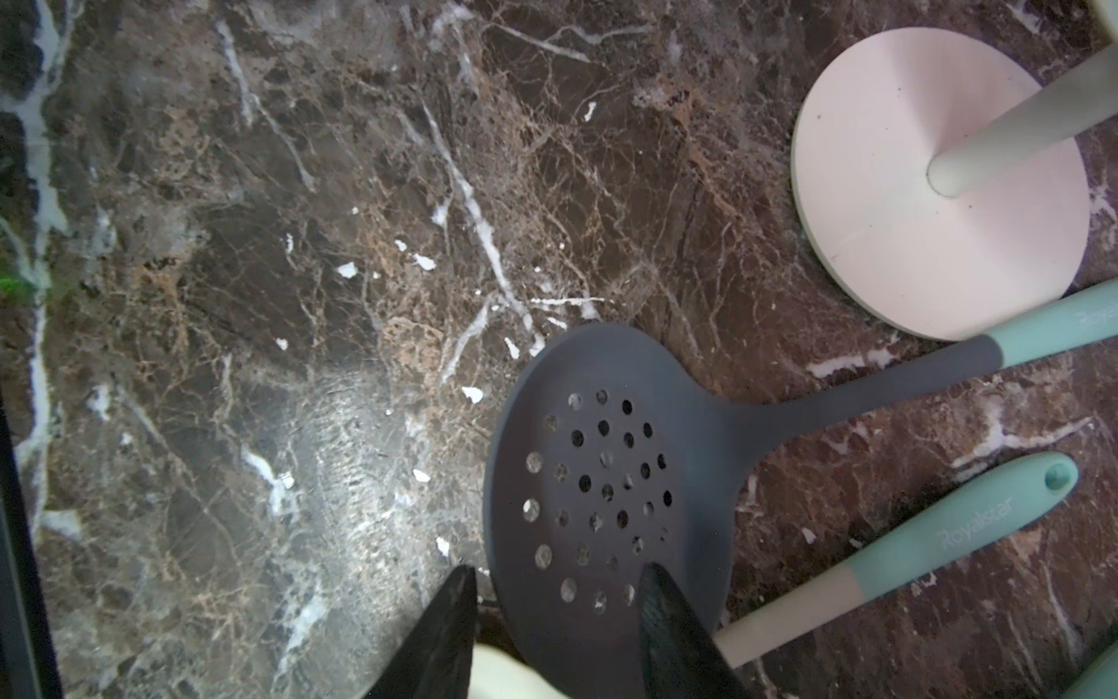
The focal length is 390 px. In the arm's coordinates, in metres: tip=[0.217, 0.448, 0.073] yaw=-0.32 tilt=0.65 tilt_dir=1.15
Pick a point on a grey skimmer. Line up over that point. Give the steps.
Grey skimmer: at (595, 484)
Spot straight below the gripper: (553, 568)
Error right in the image: about 0.014 m
Error up in the image: about 0.019 m
Image right, in the arm's axes = (cos(yaw), sin(yaw)) = (cos(-0.32), sin(-0.32)) = (0.949, -0.315)
Image up, in the arm's axes = (-sin(yaw), cos(yaw)) = (0.315, 0.949)
Move = error right * image right + error up * image up = 0.014 * (0.949, -0.315) + 0.019 * (0.315, 0.949) = (0.019, 0.014) m
Goal = tip + move = (0.217, 0.448) + (0.019, 0.014) = (0.236, 0.462) m
Distance to move = sqrt(0.019^2 + 0.014^2) = 0.024 m
Already lined up (within 0.02 m)? 0.024 >= 0.02, so no
